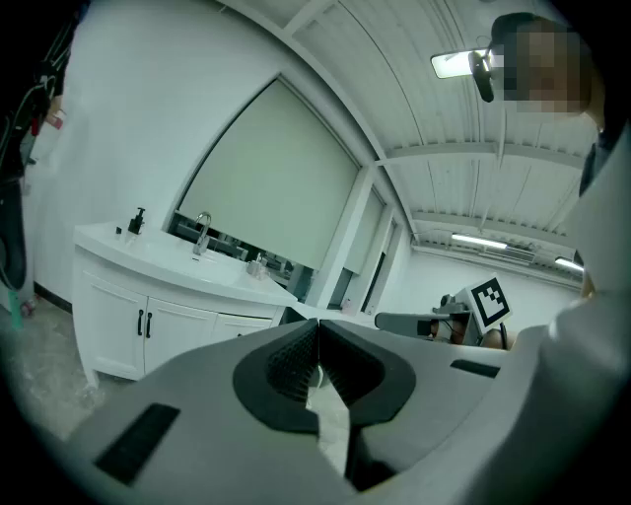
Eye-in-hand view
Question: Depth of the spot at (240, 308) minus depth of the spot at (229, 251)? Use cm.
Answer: -95.9

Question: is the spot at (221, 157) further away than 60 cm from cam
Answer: yep

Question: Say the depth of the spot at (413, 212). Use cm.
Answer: 296.2

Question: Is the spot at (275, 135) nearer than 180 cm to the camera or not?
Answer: yep

